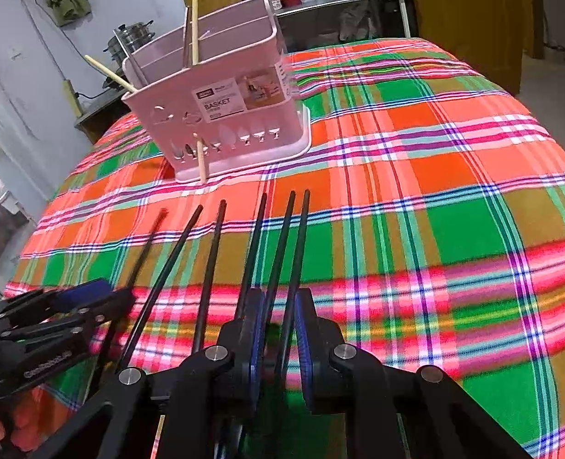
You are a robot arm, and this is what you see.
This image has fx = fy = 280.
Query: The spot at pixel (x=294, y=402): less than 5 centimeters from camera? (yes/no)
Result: No
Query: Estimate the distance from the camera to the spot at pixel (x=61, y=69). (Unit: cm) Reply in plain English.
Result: The range from the camera to the spot at pixel (x=61, y=69) is 98.5 centimeters.
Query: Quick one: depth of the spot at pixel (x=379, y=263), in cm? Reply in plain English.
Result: The picture puts the spot at pixel (x=379, y=263) at a depth of 15.6 centimeters.
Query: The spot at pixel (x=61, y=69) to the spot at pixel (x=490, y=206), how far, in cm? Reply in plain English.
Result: The spot at pixel (x=490, y=206) lies at a distance from the spot at pixel (x=61, y=69) of about 178.8 centimeters.
